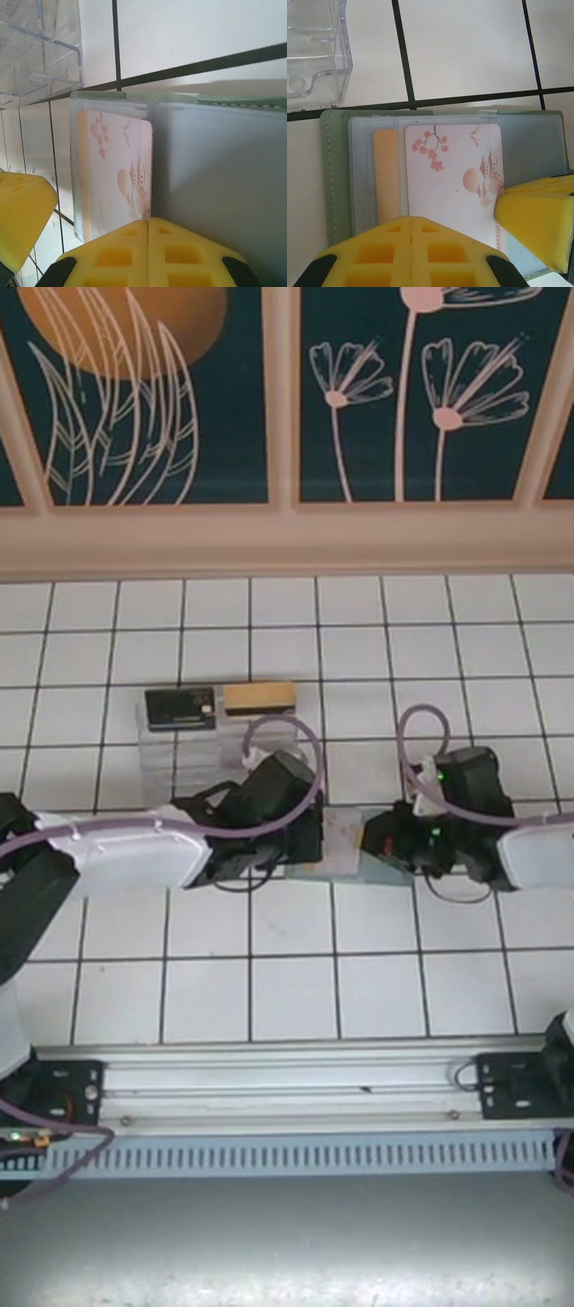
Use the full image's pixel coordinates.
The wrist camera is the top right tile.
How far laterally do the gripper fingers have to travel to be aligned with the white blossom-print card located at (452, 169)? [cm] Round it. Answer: 2 cm right.
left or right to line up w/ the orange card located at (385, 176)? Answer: Left.
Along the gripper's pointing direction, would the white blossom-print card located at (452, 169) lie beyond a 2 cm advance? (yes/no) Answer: Yes.
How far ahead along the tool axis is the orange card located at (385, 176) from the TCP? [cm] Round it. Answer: 2 cm.
